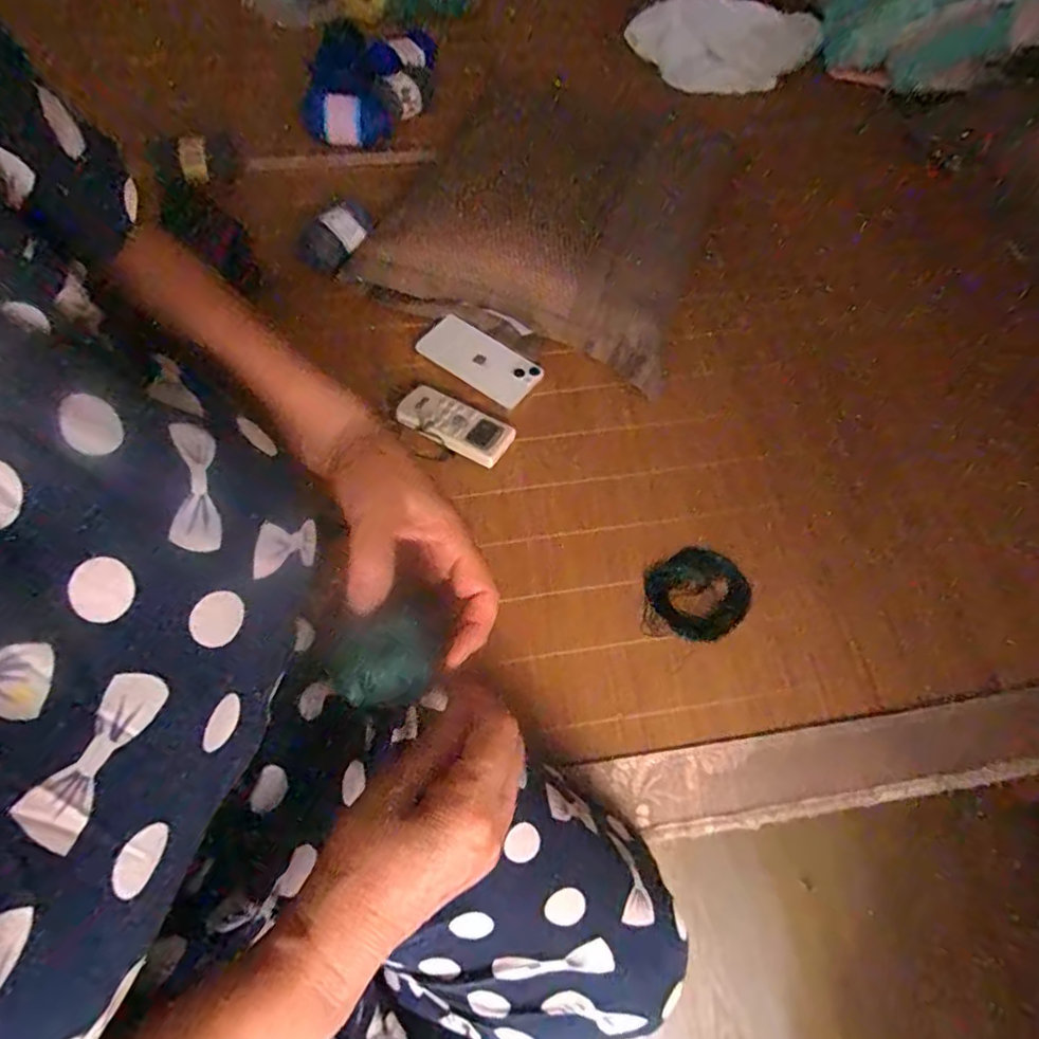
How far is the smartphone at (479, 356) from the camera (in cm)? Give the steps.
Opposite edges: (429, 329), (530, 392)
Physical span across the view ≈ 13.8 cm
Apparent span = √((530 - 429)² + (392 - 329)²) = 119 px
Focal length ≈ 590 px
Distance from the camera = focal length · physical span / apparent span = 590 · 13.8 / 119 = 68.4 cm
